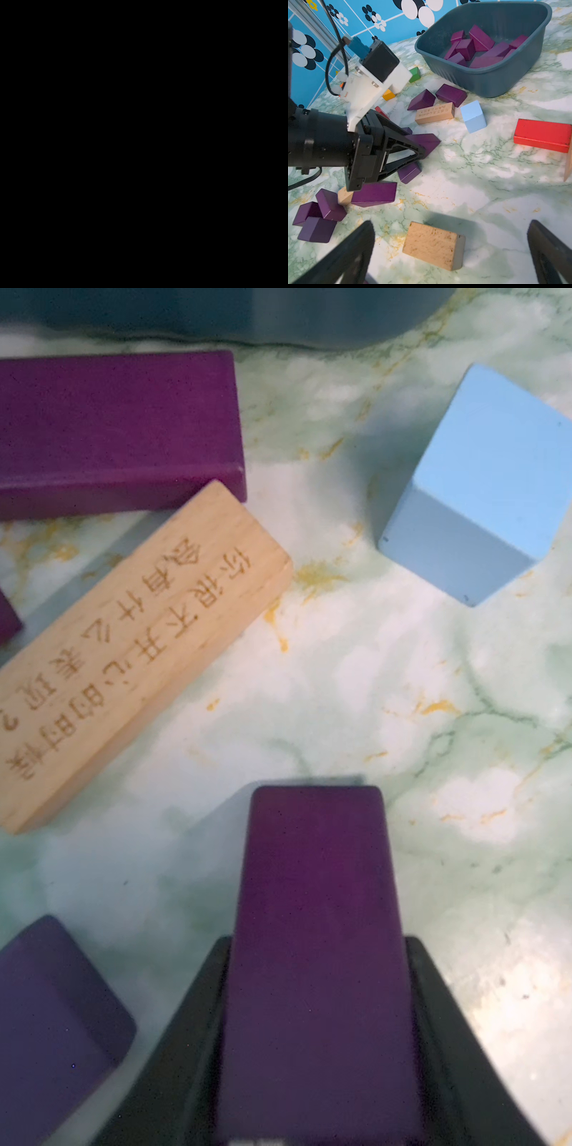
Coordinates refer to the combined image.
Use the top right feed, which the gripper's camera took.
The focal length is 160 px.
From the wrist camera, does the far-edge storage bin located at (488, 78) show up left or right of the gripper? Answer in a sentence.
With respect to the fingers, the far-edge storage bin located at (488, 78) is located on the right.
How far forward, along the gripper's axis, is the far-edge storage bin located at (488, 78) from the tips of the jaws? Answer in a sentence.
To be level with the far-edge storage bin located at (488, 78), the gripper must still advance 0.178 meters.
